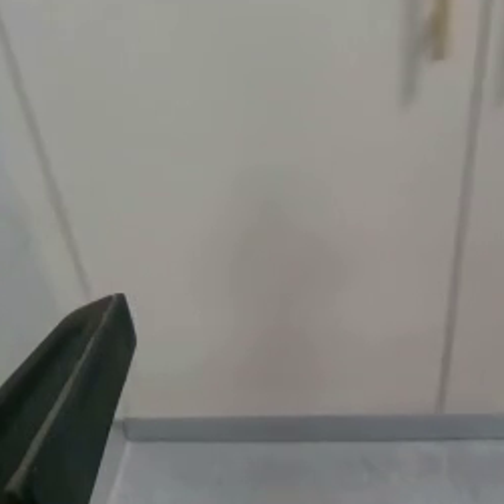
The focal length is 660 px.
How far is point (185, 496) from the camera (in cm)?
82.2
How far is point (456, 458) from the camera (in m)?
0.881
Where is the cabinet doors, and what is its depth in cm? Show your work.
Location: (290, 173)
Edge pixels: (65, 193), (458, 193)
Apparent size = 458 - 65 = 393 px
Real size: about 36.6 cm
Distance = focal length * real size / apparent size = 660 * 36.6 / 393 = 61.5 cm
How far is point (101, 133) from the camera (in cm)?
56.9
